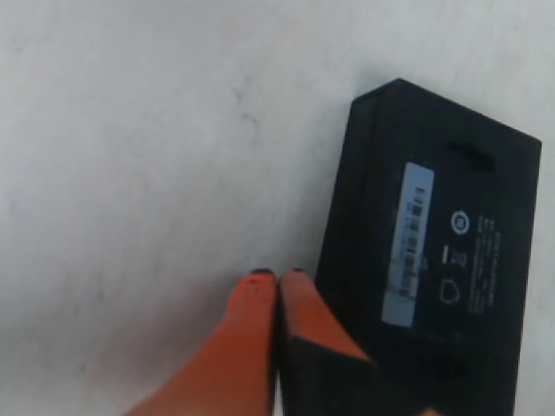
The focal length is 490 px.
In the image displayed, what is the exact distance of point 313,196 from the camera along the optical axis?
136 mm

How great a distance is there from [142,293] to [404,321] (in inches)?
2.43

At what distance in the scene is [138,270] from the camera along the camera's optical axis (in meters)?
0.116

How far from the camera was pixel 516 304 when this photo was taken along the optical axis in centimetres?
13.4

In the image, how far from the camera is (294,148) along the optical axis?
5.30 inches

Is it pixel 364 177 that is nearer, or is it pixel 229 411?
pixel 229 411

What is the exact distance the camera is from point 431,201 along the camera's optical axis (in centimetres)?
12.5

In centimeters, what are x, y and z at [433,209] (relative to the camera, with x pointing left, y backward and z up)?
(-4.0, -12.5, 0.0)

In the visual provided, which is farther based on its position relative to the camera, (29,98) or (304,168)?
(304,168)

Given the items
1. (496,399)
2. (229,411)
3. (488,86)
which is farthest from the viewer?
(488,86)

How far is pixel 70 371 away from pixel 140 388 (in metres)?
0.016

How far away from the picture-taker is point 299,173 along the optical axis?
135 millimetres

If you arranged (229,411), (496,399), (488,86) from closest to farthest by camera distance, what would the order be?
1. (229,411)
2. (496,399)
3. (488,86)

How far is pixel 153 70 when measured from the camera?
0.120m

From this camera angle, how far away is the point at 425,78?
155 millimetres

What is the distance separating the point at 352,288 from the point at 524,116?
0.101 metres

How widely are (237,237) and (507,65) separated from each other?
0.382ft

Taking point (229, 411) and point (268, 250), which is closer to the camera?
point (229, 411)

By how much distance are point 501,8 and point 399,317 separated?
0.399 ft

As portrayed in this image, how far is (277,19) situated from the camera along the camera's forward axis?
135mm

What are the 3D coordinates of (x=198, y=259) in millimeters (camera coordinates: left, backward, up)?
(19, -122, -13)

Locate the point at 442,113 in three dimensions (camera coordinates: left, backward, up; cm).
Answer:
(-4.4, -12.9, 2.5)

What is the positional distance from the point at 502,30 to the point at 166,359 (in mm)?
153
